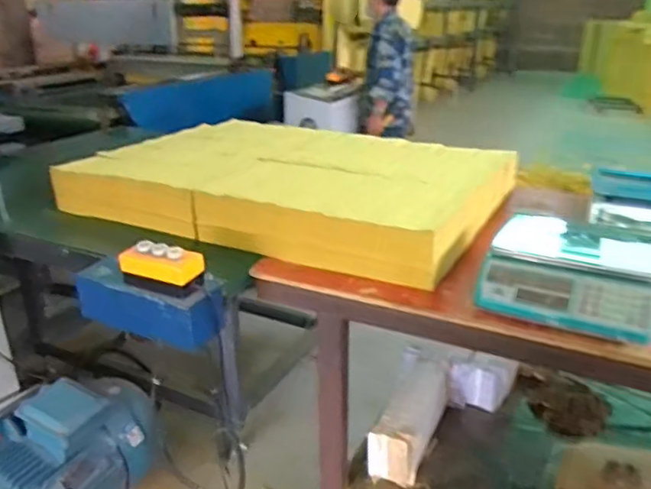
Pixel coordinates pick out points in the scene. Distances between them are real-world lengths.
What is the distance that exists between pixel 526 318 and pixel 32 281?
2053 mm

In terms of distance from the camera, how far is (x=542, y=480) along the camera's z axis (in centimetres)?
139.8

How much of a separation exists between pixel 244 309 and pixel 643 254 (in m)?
1.14

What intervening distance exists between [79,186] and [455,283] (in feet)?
3.10

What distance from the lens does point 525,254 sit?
107.8 cm

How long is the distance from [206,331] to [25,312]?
1.60m

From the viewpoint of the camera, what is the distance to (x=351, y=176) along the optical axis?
1511mm

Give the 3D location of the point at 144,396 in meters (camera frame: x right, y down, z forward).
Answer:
(-0.455, 0.382, 1.461)

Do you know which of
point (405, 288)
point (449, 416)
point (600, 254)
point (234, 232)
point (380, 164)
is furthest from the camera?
point (449, 416)

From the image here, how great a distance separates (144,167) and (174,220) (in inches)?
8.76

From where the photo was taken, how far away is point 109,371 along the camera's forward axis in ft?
6.29

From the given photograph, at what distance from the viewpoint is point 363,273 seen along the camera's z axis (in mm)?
1220

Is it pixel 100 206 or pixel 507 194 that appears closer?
pixel 100 206

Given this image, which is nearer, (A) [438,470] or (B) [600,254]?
(B) [600,254]

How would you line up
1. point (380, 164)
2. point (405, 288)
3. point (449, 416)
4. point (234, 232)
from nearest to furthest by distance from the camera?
point (405, 288) < point (234, 232) < point (380, 164) < point (449, 416)

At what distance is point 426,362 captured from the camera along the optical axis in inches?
66.99

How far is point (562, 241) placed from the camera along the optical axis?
1.10m

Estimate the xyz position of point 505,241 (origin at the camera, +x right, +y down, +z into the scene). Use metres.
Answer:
(0.348, -0.005, 1.126)

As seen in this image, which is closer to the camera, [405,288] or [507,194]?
[405,288]

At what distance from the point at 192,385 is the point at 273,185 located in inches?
28.92

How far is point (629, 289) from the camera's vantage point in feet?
3.19

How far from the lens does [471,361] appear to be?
1.64 m

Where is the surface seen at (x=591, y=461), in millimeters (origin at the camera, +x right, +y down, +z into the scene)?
(561, 458, 1228)
